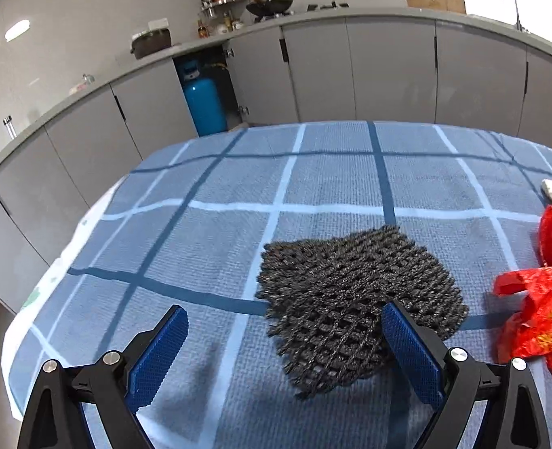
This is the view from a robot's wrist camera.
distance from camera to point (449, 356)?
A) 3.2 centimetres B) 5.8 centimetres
B) 5.8 centimetres
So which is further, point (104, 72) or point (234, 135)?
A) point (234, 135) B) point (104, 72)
B) point (104, 72)
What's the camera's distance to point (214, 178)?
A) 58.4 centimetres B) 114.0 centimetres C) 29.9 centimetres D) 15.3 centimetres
C) 29.9 centimetres
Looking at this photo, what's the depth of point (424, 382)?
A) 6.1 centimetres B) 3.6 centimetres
A) 6.1 centimetres
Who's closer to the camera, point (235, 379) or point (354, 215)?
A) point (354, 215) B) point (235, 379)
B) point (235, 379)
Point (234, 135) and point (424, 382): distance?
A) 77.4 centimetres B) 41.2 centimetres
B) 41.2 centimetres
